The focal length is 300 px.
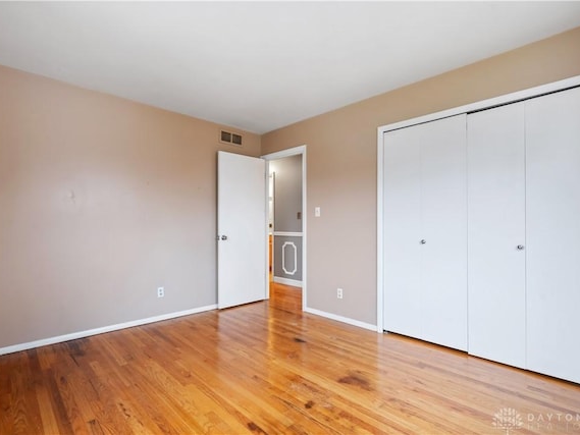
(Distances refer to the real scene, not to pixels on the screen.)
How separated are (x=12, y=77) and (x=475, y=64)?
3941 mm

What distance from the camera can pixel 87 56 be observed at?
7.85 feet

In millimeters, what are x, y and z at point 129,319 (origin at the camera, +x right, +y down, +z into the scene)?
(-1737, 1107, 3242)

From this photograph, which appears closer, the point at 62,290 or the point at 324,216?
the point at 62,290

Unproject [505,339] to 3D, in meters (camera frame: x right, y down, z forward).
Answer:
(1.67, 0.95, 2.44)

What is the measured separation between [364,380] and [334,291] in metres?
1.44

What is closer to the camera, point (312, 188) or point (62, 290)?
point (62, 290)

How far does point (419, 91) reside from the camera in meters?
2.93

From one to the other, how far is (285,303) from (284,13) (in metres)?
3.44

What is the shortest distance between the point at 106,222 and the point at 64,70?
1.43 m

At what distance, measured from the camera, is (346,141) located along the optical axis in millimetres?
3502

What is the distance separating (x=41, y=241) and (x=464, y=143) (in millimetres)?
3846

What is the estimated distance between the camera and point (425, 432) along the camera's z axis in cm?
163

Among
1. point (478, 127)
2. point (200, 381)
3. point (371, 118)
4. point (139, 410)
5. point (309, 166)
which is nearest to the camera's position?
point (139, 410)

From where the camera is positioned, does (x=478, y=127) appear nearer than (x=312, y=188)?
Yes

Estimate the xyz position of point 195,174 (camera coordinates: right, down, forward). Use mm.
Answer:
(-1207, -543, 3830)

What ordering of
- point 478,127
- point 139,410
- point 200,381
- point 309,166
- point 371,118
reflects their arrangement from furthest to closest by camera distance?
1. point 309,166
2. point 371,118
3. point 478,127
4. point 200,381
5. point 139,410

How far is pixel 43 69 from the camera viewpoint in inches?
102

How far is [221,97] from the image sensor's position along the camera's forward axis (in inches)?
127

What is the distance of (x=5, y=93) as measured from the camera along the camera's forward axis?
252 centimetres

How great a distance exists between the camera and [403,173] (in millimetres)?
3032

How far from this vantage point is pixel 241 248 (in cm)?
418

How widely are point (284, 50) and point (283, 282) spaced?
4136 millimetres
